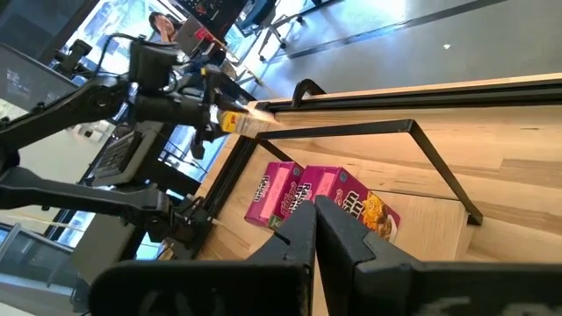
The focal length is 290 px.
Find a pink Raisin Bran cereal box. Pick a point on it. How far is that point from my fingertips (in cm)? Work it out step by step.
Where the fingertips would meet: pixel (314, 206), depth ≈ 10.9 cm
Pink Raisin Bran cereal box: pixel (276, 191), depth ≈ 28.9 cm
Forward = object depth − fingertip depth = 28.9 − 10.9 = 18.0 cm
Right of the fingertips ≈ -2.2 cm
Down from the fingertips ≈ 1.5 cm
Distance = √(forward² + right² + down²) = √(18.0² + (-2.2)² + 1.5²) = 18.2 cm
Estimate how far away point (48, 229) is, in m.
2.520
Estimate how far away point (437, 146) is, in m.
0.377
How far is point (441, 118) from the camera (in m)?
0.396
